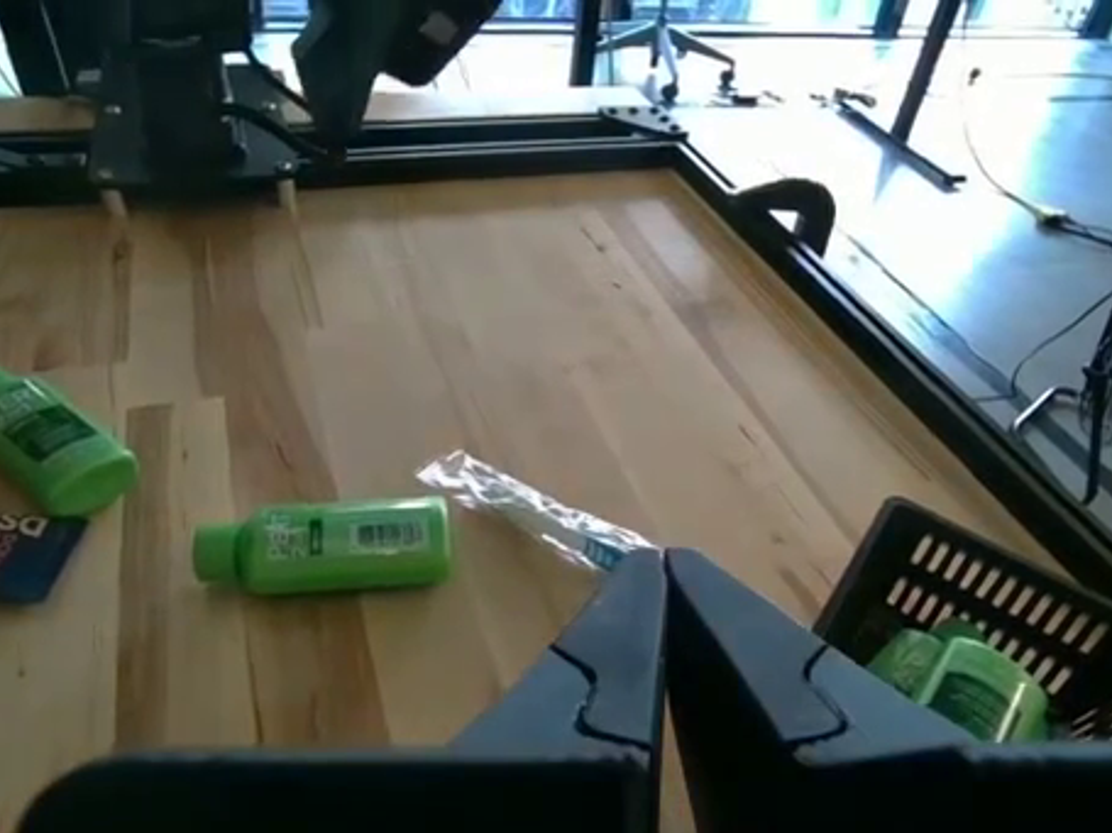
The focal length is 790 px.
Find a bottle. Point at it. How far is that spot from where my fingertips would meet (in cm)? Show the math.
Where the fingertips would meet: at (674, 572), depth ≈ 10.9 cm
Bottle: at (47, 448), depth ≈ 32.5 cm
Ahead = object depth - fingertip depth = 32.5 - 10.9 = 21.6 cm
Right of the fingertips ≈ -23.9 cm
Down from the fingertips ≈ -1.4 cm
Total distance = √(ahead² + right² + down²) = √(21.6² + (-23.9)² + (-1.4)²) = 32.2 cm
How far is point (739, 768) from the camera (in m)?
0.070
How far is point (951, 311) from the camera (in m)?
2.245
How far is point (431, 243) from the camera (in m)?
0.530
